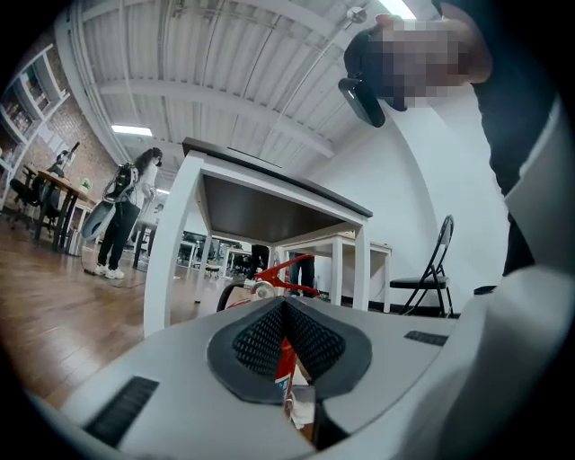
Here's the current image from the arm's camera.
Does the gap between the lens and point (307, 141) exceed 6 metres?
No.
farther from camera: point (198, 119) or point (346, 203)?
Between point (198, 119) and point (346, 203), the object deeper in the scene is point (198, 119).
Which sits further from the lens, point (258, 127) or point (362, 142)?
Between point (362, 142) and point (258, 127), the more distant from the lens is point (258, 127).
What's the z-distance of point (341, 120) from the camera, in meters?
The camera sees point (341, 120) at a depth of 2.10 metres.
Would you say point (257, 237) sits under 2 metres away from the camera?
Yes.
